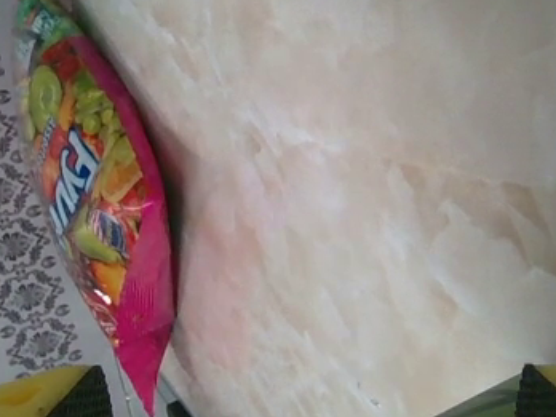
Q1. Please report the distance between the lens and pixel (16, 138). Use centimeters. Use a full sentence.
A1. In this image, the depth of pixel (16, 138) is roughly 61.4 cm.

Q2. Pixel (433, 345) further away than pixel (144, 315)? Answer yes or no.
A2. No

Q3. Tell me the distance between pixel (532, 355) and pixel (195, 342). Use centimeters. Use a full sentence.
A3. Taking depth into account, pixel (532, 355) and pixel (195, 342) are 30.1 cm apart.

Q4. Pixel (532, 355) or pixel (195, 342): which one is nearer the camera? Use a full sentence.
A4. The nearer to the camera, of pixel (532, 355) and pixel (195, 342), is pixel (532, 355).

Q5. Judging by depth only, is pixel (433, 213) nearer to the viewer than pixel (104, 155)? Answer yes or no.
A5. Yes

